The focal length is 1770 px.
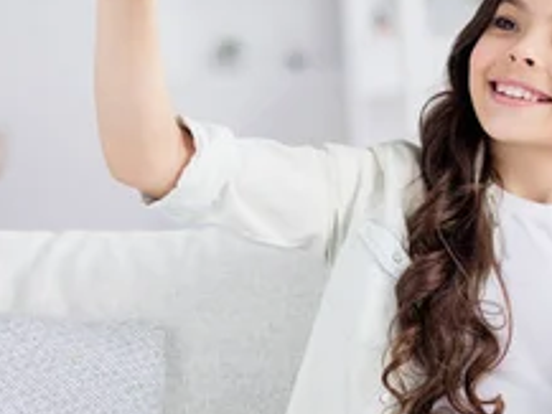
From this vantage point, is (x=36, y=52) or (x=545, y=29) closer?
(x=545, y=29)

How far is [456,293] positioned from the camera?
5.88 ft

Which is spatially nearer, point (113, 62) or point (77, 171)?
point (113, 62)

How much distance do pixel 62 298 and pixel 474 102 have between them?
50 cm

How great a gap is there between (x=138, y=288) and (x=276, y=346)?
17cm

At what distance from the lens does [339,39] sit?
17.7 feet

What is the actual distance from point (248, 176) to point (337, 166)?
0.46 ft

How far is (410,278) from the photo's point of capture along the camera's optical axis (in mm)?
1799

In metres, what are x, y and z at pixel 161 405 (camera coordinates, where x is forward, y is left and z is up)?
(1.86, 0.12, -0.21)

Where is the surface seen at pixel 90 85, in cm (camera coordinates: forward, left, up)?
(525, 55, 36)

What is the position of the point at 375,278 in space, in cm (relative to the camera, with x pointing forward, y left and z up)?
(181, -10, -7)

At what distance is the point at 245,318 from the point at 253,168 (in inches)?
9.6

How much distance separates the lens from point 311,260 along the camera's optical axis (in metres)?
1.96

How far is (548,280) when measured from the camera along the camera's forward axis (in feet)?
6.04

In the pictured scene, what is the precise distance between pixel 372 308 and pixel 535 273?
181 millimetres

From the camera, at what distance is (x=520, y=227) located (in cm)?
188

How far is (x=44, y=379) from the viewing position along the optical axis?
178cm

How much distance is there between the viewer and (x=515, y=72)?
183 centimetres

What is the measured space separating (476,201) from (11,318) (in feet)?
1.64

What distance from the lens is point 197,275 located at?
1969 millimetres
